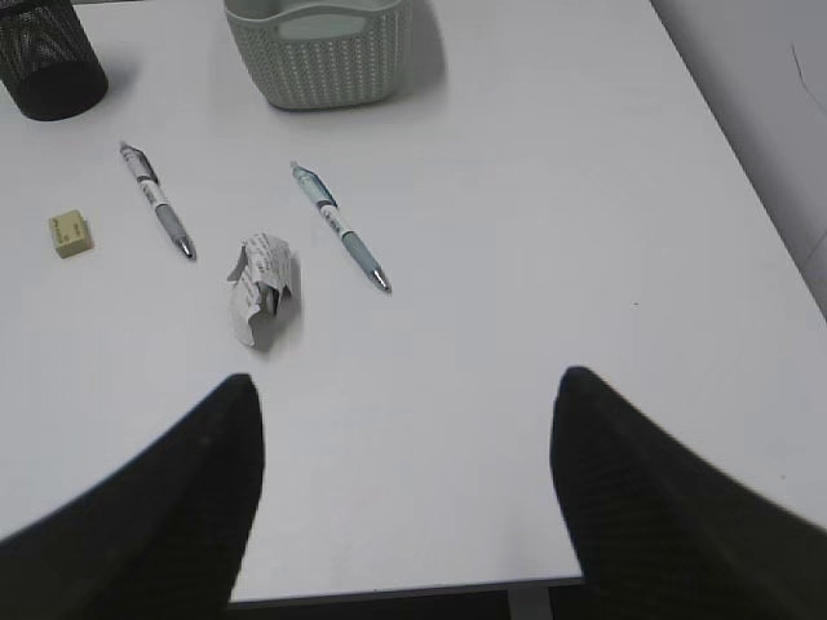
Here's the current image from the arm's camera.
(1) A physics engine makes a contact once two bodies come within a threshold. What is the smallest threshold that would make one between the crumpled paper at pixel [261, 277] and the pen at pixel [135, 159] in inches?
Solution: 1.3
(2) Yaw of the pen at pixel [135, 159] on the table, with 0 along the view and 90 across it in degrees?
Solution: 30
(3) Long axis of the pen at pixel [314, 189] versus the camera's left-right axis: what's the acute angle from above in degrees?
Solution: 59
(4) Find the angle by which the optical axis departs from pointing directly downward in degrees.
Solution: 35
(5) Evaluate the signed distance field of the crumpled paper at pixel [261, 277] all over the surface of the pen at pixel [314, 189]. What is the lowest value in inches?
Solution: 1.5
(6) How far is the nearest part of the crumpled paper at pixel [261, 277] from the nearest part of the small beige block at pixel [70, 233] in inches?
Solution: 4.2
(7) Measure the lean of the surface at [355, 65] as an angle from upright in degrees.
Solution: 7
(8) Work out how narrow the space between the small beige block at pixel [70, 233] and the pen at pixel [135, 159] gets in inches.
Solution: 1.7
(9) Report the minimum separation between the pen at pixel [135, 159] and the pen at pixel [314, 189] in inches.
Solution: 3.5
